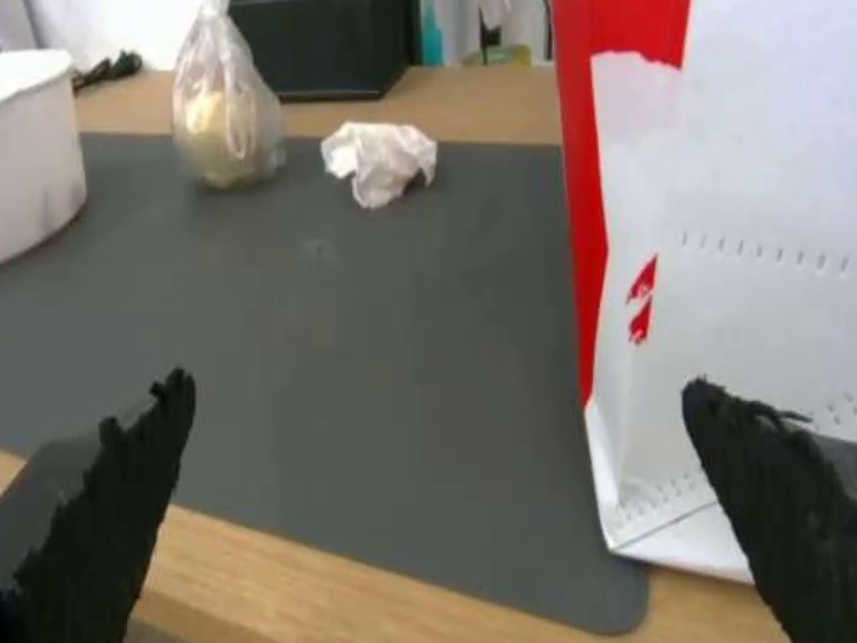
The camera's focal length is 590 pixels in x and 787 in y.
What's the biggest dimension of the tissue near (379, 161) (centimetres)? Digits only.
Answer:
9.2
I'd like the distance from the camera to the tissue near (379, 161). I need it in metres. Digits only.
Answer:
0.467
